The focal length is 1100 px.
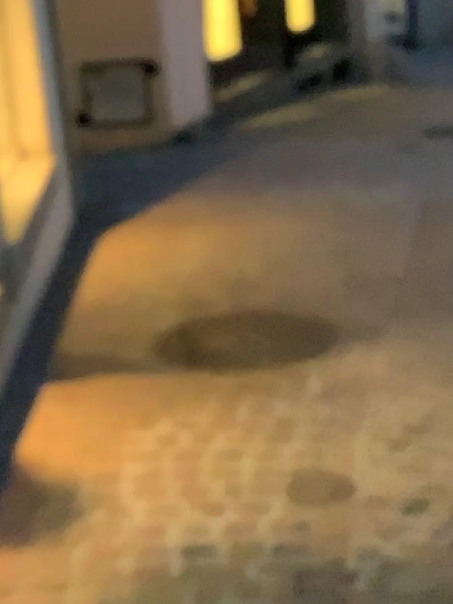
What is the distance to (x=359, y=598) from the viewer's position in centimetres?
243

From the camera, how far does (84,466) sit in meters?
3.21

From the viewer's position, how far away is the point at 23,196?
4.88 m

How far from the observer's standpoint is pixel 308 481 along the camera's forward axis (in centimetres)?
302

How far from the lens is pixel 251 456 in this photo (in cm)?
321

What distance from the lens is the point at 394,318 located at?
4.30 meters

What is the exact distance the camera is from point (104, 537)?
2795 mm

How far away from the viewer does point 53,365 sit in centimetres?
409
